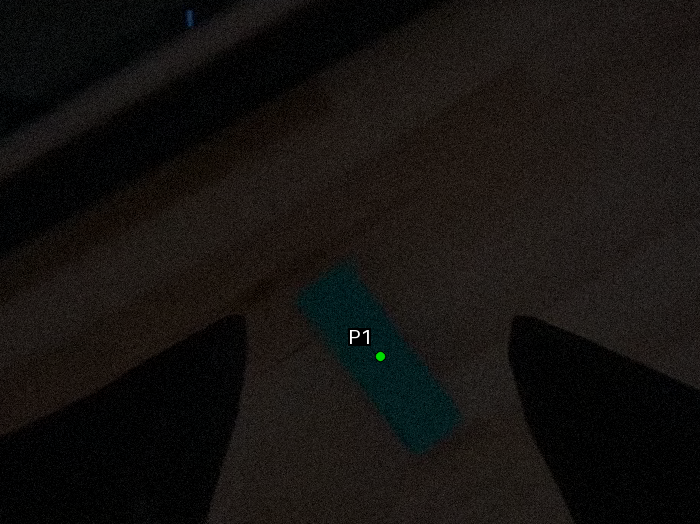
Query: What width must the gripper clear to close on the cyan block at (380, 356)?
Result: 2.5 cm.
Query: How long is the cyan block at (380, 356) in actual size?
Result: 7.5 cm.
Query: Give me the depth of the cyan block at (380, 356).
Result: 18.4 cm.
